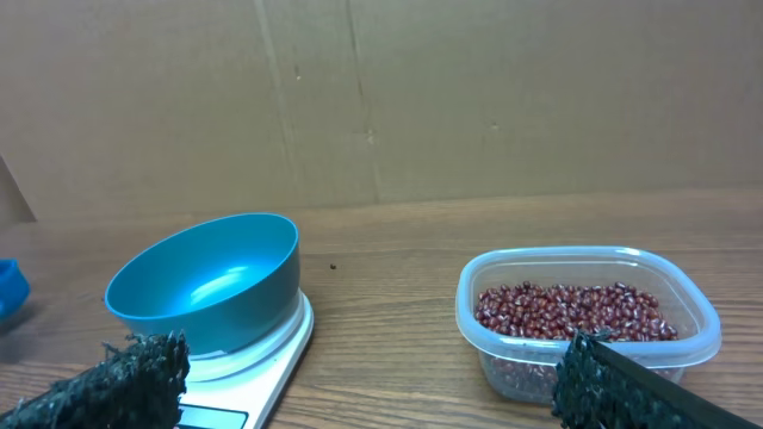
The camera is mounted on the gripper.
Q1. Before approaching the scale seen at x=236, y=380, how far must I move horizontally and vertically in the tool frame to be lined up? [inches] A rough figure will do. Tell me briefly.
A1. You'd move 5 inches left and 7 inches down.

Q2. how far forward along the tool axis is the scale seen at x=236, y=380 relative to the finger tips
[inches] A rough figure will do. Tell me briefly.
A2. 6 inches or so.

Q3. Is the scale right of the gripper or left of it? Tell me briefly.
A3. Left, that's it.

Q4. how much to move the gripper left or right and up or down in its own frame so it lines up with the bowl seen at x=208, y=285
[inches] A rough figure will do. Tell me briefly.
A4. Move 7 inches left and 7 inches down.

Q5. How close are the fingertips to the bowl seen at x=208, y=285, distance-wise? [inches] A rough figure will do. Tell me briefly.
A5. Looks like 14 inches.

